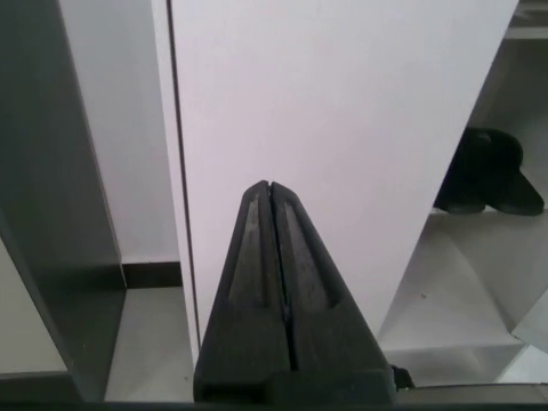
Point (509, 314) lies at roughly 61 centimetres from the camera.
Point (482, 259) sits 68 centimetres from the camera.
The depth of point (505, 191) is 51 centimetres.
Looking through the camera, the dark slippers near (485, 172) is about 53 centimetres away.
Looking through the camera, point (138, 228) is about 71 centimetres away.
